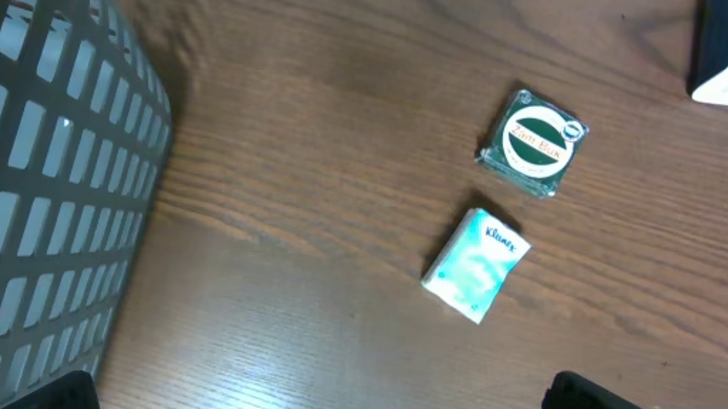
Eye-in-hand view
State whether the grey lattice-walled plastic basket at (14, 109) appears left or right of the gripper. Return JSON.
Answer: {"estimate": "left"}
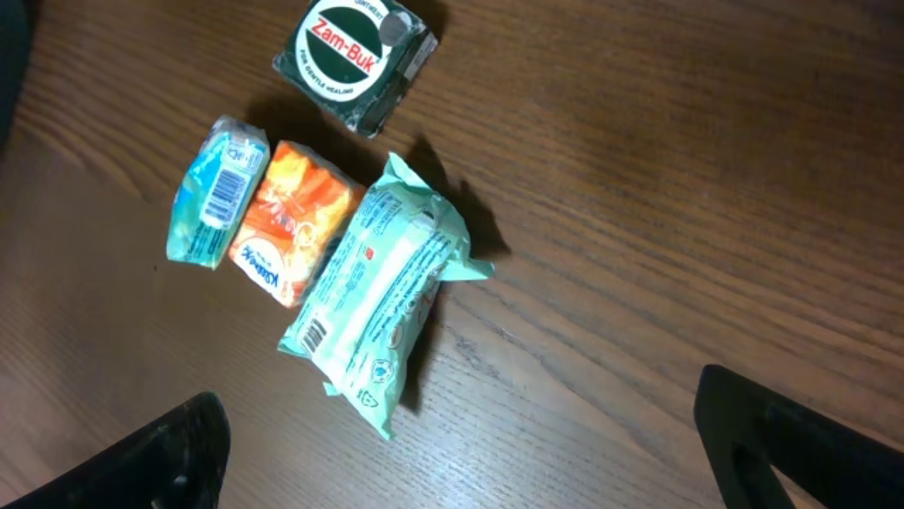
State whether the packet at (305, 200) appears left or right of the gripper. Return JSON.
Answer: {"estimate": "left"}
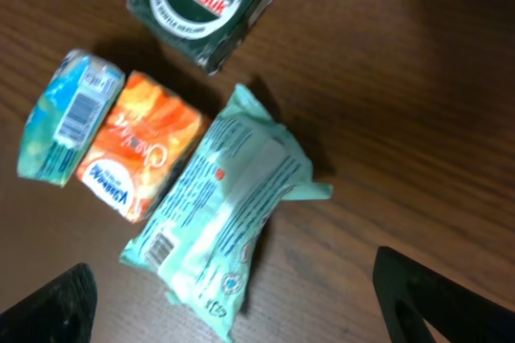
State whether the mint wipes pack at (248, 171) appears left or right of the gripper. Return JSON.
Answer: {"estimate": "right"}
